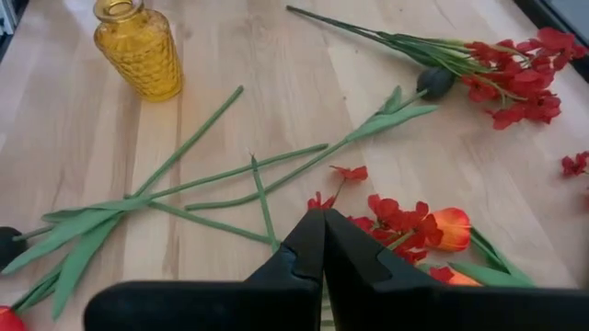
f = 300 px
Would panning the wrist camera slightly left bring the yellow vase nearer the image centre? yes
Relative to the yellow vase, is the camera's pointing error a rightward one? yes
